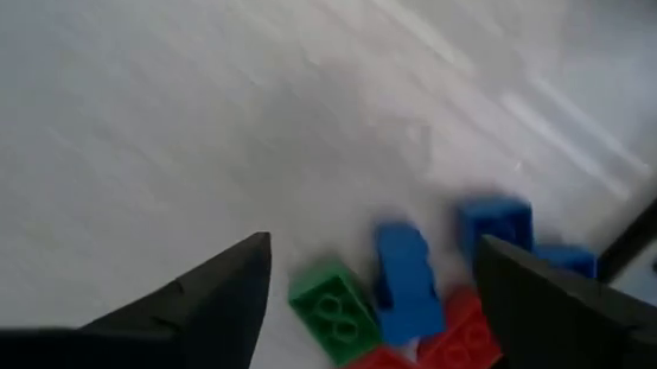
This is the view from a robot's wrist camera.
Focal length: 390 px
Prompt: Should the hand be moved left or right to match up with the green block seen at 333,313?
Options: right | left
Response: left

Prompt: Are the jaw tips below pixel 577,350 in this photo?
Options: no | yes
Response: no

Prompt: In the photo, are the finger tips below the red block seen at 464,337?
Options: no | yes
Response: no

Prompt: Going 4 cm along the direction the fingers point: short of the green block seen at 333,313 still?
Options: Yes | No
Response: Yes

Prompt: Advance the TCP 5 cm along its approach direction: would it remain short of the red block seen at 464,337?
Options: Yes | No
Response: Yes

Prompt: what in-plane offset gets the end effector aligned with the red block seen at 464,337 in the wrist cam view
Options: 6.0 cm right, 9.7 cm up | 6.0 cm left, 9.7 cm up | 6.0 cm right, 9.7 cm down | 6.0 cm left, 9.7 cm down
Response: 6.0 cm right, 9.7 cm down

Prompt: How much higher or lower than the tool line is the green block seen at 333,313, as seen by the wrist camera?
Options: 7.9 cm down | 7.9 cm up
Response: 7.9 cm down

